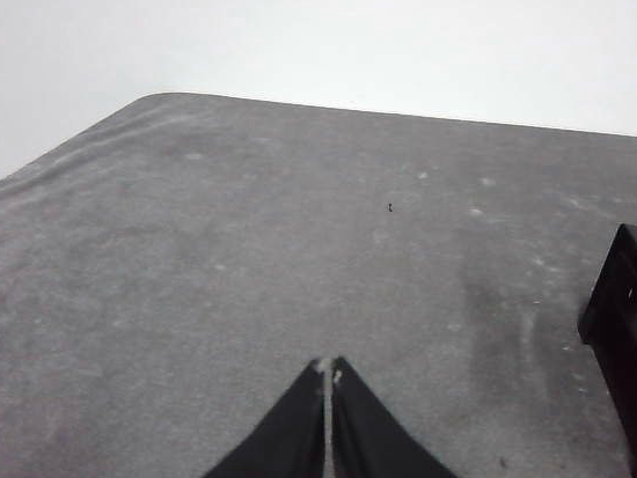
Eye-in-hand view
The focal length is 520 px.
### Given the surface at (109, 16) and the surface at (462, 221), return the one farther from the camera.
The surface at (109, 16)

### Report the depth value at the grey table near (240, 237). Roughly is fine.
42 centimetres

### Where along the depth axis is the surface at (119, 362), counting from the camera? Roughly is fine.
30 centimetres

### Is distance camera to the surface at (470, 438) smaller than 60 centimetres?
Yes

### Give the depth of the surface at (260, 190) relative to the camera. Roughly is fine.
50 centimetres

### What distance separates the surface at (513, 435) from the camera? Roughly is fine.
26 centimetres

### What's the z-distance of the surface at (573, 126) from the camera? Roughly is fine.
69 centimetres

